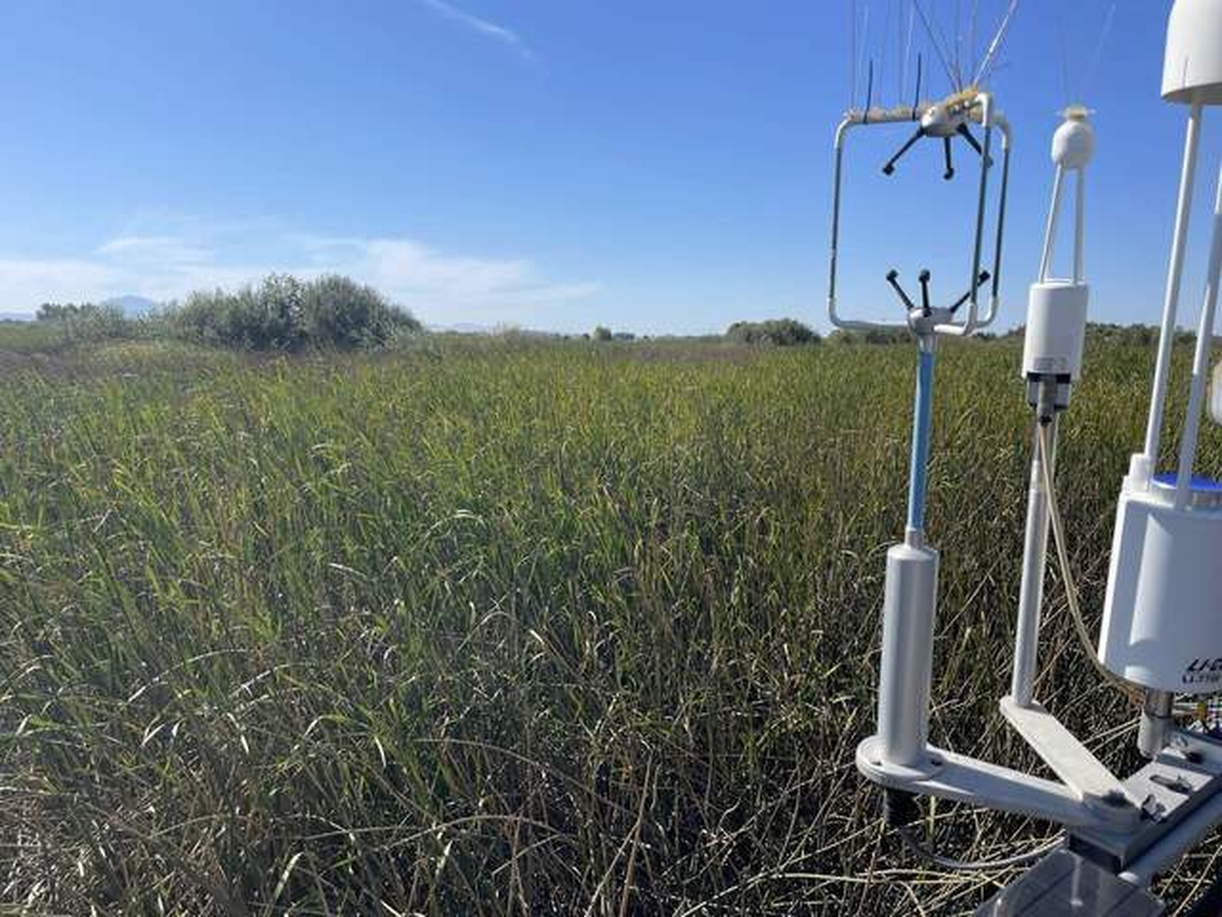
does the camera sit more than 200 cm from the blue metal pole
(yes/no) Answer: No
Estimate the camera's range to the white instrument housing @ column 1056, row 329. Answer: ~105.2 cm
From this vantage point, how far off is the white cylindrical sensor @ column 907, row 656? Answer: ~104.4 cm
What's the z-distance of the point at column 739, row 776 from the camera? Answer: ~151.9 cm
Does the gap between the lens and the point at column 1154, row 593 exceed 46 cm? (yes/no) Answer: Yes
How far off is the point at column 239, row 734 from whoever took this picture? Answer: ~133.0 cm
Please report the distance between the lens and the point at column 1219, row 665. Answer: ~103.1 cm
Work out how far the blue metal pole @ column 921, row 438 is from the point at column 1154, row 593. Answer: ~31.9 cm
